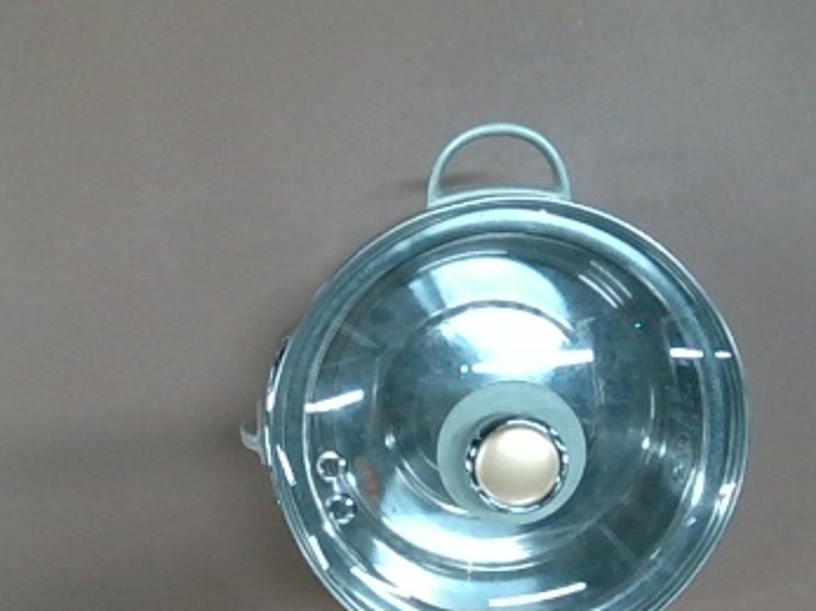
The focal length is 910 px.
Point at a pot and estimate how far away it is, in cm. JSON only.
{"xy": [502, 459], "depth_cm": 40.7}
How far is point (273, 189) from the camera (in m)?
0.559
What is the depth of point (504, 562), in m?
0.528
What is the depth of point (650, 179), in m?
0.554
